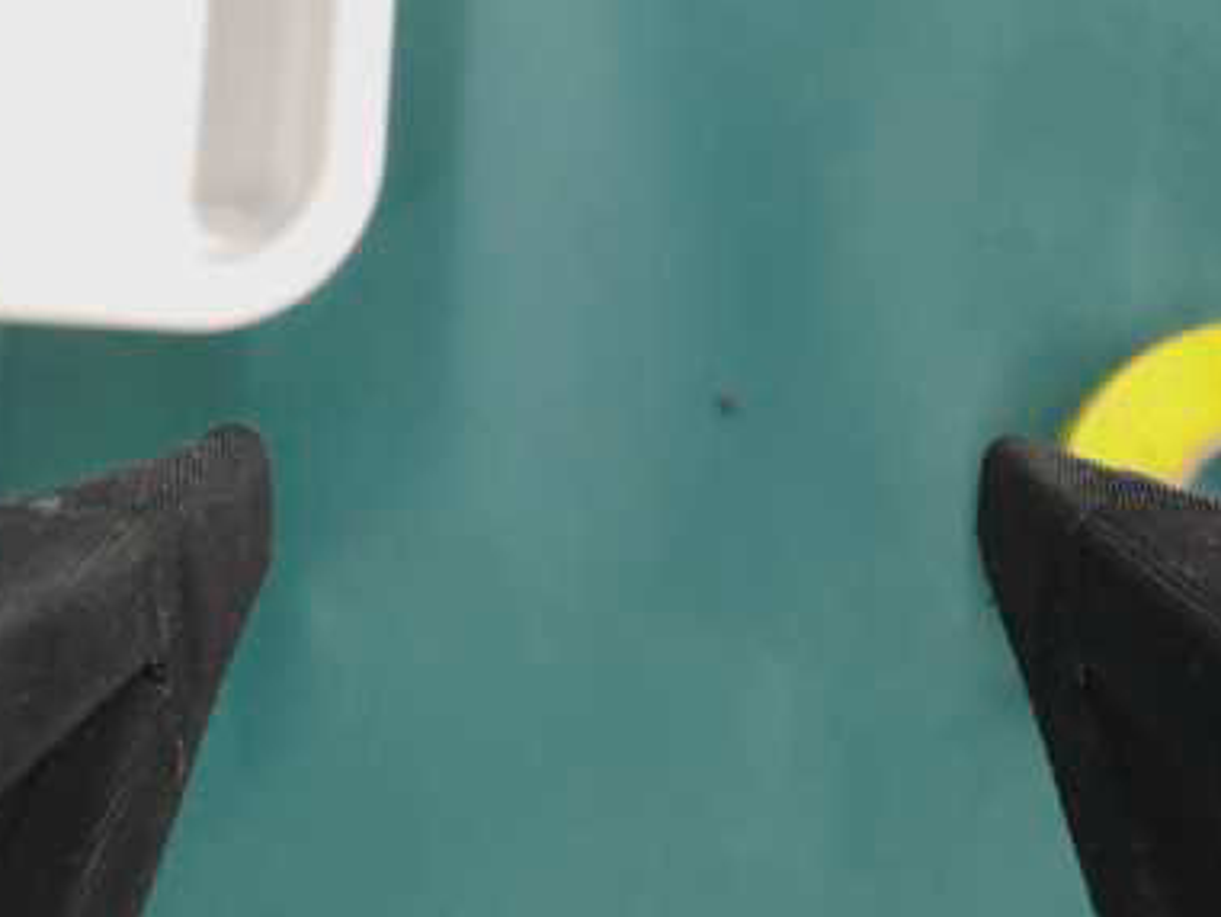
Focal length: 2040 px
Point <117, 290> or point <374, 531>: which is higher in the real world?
Point <117, 290>.
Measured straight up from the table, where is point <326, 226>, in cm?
3.9 centimeters.
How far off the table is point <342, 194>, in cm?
3.9 centimeters.
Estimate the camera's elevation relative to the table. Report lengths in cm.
38.6 centimeters.
